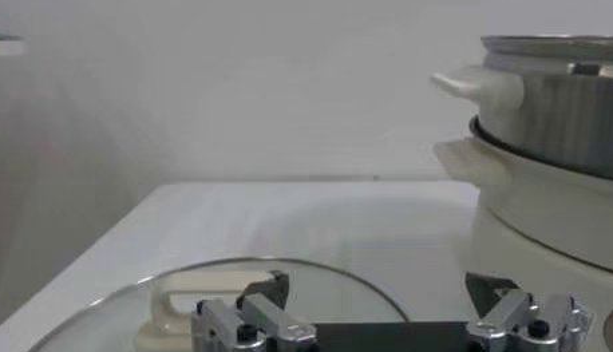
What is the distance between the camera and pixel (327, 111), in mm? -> roughly 655 mm
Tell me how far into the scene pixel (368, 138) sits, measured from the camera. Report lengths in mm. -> roughly 662 mm
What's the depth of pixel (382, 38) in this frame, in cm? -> roughly 61.3 cm
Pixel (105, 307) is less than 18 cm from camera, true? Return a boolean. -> false
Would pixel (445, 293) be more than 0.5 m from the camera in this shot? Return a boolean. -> false
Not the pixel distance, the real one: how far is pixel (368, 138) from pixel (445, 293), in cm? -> roughly 32.3 cm
